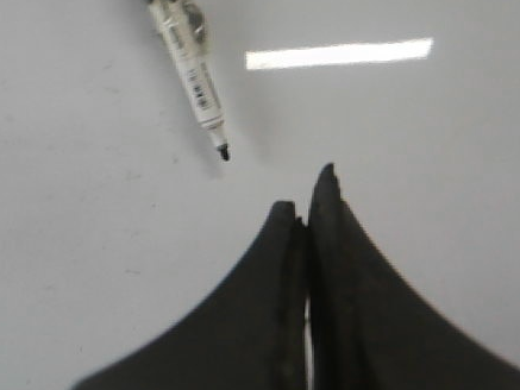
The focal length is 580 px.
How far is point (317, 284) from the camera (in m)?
0.10
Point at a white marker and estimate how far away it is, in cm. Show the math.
Position in the image: (181, 25)
Opposite edges: (168, 48), (205, 32)
Span in pixels = sqrt((205 - 168)^2 + (48 - 32)^2) = 40 px
True span: about 2.4 cm
Depth = focal length * true span / span in pixels = 580 * 2.4 / 40 = 34.8 cm
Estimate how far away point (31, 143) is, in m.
0.33
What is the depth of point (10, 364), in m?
0.34
